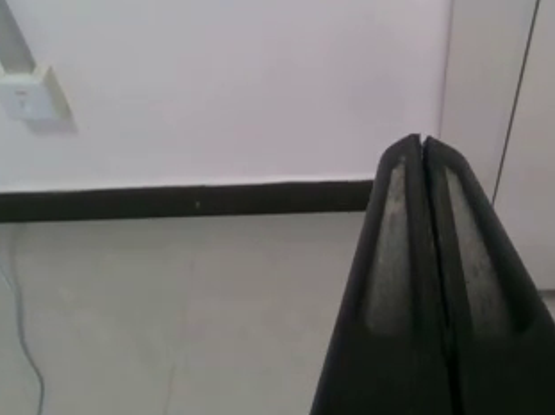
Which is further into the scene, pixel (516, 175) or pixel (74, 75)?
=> Pixel (74, 75).
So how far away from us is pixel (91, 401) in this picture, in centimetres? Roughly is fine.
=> That's 92 centimeters.
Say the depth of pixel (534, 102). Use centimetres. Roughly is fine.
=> It's about 53 centimeters away.
